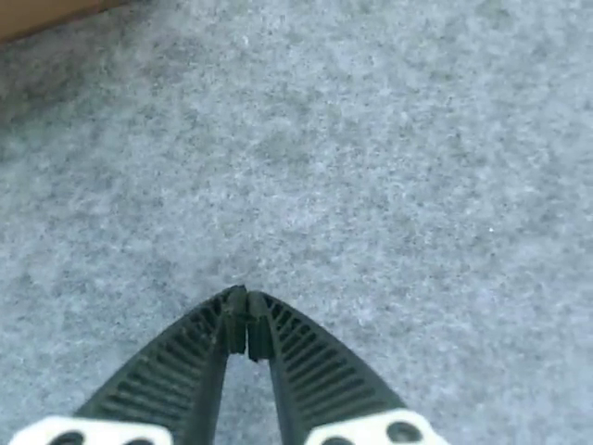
**From where this photo was taken, how far away is the spot at (263, 294)? No need to be exact. Don't use digits.**
Twelve centimetres.

**How distant is the spot at (265, 398) from the spot at (244, 299)? No need to be exact. Don't use digits.**
Four centimetres.

**Determine whether the spot at (523, 370) is positioned farther from the camera than the spot at (52, 172).**
No.

**Camera distance of the spot at (244, 299)? No need to be exact. Don't use digits.**
Twelve centimetres.

**What's the depth to the spot at (265, 398)? No need to be exact. Don't use digits.**
Thirteen centimetres.

**What's the camera's distance to the spot at (265, 301)? No need to be exact. Don't use digits.**
Twelve centimetres.

